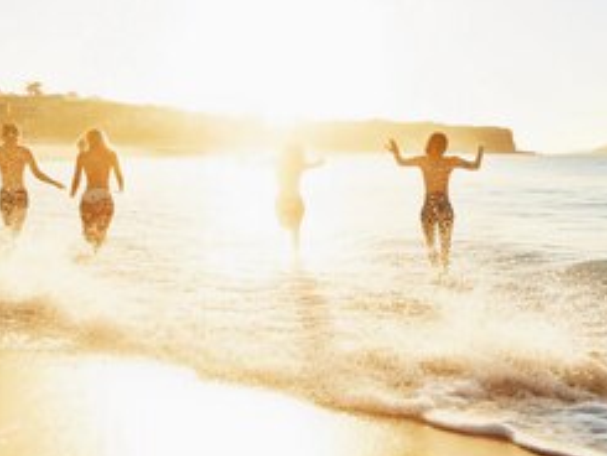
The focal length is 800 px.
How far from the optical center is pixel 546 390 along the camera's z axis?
6929 millimetres

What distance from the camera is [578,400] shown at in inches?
266

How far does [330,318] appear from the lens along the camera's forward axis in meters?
10.1

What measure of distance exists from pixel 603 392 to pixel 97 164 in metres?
9.00

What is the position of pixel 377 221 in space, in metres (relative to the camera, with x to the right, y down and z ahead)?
(2.42, -0.20, 25.25)

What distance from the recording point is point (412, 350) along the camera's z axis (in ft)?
26.3

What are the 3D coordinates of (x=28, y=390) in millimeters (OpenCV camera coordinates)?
(-2050, 1226, 6856)

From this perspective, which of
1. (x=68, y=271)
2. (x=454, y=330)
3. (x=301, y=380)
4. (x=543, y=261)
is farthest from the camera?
(x=543, y=261)

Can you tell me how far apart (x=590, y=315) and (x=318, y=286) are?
4218 mm

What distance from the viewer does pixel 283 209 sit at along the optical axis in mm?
14990

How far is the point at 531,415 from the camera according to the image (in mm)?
6356

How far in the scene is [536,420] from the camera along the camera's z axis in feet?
20.4

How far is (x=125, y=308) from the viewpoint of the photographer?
1028 cm

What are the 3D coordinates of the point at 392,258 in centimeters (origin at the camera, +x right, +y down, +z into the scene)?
(186, 62, 1629)

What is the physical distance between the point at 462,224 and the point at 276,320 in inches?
631

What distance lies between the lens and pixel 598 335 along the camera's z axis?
9.32 m

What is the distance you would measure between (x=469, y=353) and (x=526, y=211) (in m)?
23.0

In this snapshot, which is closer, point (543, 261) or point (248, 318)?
point (248, 318)

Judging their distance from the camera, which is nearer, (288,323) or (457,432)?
(457,432)

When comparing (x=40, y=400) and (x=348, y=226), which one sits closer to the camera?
(x=40, y=400)

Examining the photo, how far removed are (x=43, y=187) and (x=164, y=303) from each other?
27.8 m

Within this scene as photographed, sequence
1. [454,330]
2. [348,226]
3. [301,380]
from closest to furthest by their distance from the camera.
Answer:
1. [301,380]
2. [454,330]
3. [348,226]

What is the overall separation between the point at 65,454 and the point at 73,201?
79.6ft
